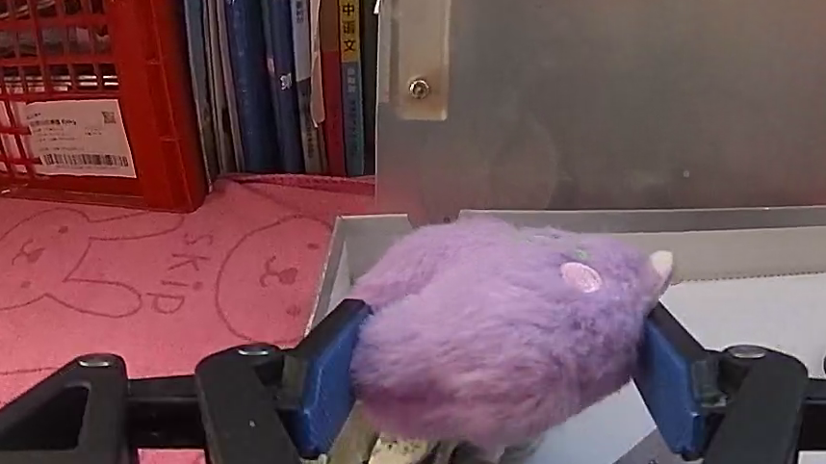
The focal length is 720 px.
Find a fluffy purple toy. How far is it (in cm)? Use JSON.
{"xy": [496, 332], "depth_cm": 12.9}
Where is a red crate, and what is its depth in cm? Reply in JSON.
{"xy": [84, 32], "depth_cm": 29.6}
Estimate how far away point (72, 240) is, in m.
0.30
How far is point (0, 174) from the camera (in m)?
0.33
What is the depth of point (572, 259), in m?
0.14
